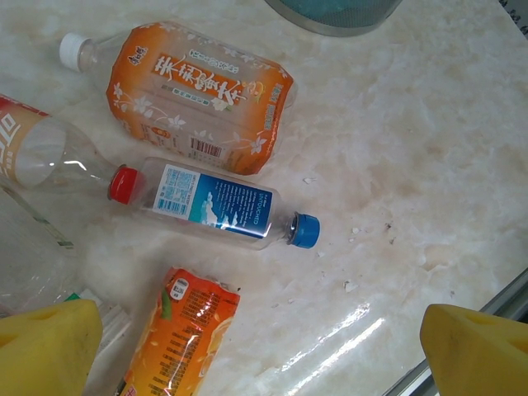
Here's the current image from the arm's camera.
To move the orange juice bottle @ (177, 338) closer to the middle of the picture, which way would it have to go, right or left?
right
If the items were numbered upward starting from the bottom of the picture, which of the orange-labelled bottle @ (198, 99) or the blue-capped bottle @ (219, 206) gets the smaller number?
the blue-capped bottle
